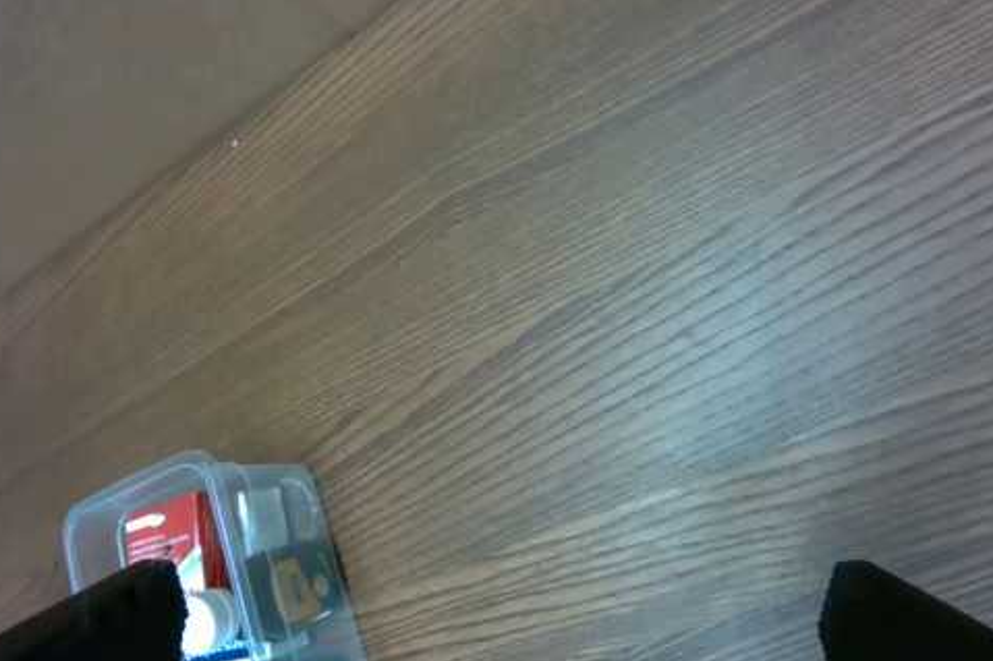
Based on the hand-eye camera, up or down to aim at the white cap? down
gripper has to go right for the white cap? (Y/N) N
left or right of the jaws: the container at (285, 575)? left
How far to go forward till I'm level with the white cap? approx. 22.7 centimetres
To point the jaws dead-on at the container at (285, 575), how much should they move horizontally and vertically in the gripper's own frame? left: 12.9 centimetres / down: 22.2 centimetres
